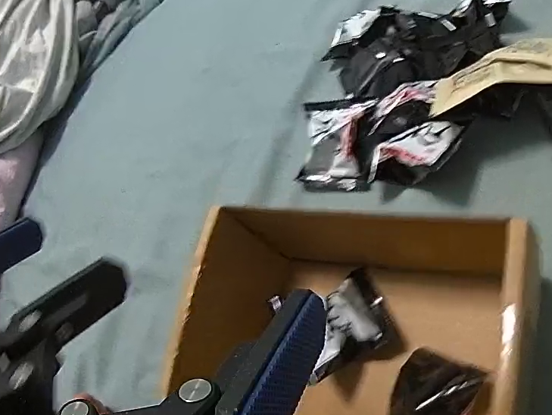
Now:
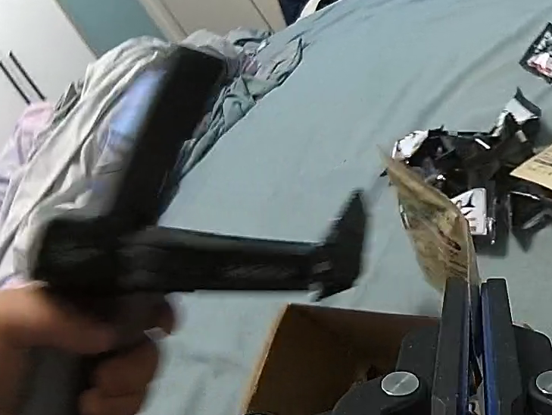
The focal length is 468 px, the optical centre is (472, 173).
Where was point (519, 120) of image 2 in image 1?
[488, 2]
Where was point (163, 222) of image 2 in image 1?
[76, 120]
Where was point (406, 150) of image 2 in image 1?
[353, 31]
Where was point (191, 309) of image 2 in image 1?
[104, 217]
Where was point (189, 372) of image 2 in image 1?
hidden
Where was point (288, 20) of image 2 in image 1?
out of view
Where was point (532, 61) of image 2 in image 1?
out of view
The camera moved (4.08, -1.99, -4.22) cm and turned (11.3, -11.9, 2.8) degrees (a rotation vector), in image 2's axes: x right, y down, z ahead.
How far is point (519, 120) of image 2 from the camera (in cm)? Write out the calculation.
Match in image 1: (488, 2)
Lens distortion: too large to triangulate
Depth ≈ 40.3 cm
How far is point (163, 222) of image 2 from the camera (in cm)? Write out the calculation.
Match in image 1: (76, 120)
Lens distortion: too large to triangulate
Depth ≈ 66.7 cm
